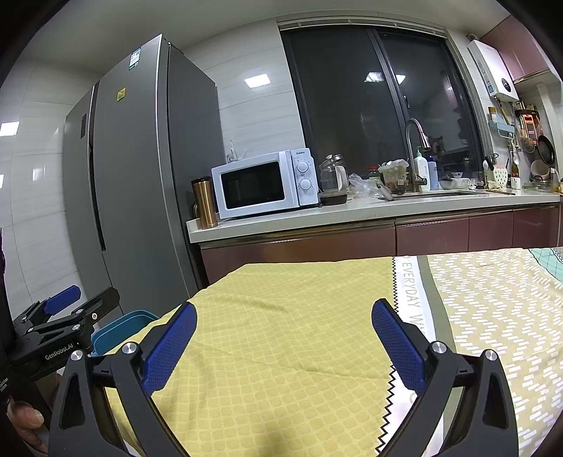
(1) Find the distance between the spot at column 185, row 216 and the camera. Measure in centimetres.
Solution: 81.1
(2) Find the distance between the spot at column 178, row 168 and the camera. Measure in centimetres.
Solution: 78.0
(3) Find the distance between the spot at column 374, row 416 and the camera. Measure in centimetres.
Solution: 12.3
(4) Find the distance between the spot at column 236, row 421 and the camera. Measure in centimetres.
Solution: 13.9
